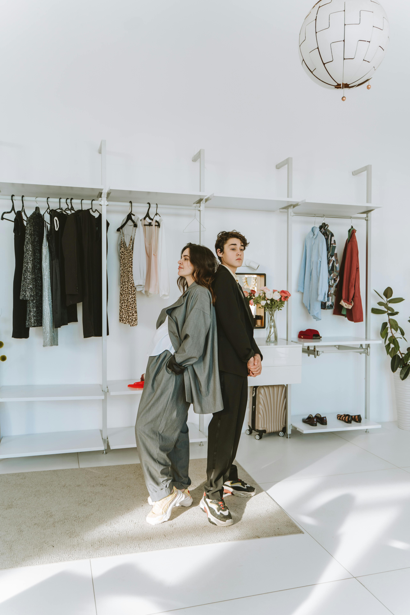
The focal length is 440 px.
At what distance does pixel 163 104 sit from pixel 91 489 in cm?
326

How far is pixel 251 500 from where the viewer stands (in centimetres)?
279

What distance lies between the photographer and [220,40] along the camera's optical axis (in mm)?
4113

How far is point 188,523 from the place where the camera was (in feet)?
8.14

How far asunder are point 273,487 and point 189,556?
3.22 feet

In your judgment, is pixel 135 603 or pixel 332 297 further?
pixel 332 297

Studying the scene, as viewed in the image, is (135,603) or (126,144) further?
(126,144)

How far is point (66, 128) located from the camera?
377 cm

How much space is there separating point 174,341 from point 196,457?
149cm

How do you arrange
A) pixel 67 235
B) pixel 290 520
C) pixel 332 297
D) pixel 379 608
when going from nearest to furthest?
pixel 379 608 < pixel 290 520 < pixel 67 235 < pixel 332 297

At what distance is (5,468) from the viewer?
3289 millimetres

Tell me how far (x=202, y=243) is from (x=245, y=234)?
0.63 metres

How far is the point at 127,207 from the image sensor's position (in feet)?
12.8

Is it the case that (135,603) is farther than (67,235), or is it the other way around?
(67,235)

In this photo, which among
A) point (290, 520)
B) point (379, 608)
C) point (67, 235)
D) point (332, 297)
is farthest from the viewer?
point (332, 297)

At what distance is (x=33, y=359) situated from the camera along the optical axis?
12.4ft

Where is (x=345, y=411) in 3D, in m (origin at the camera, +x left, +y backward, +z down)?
(-1.46, -4.61, 1.09)

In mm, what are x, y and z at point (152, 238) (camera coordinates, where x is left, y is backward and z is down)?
(443, -3730, -580)

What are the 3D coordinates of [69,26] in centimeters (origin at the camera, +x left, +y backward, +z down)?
(115, -377, -240)

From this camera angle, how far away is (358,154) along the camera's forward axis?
4.56 metres

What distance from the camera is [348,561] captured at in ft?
7.10

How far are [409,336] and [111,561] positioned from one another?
3.87m

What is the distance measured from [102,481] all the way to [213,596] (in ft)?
4.55
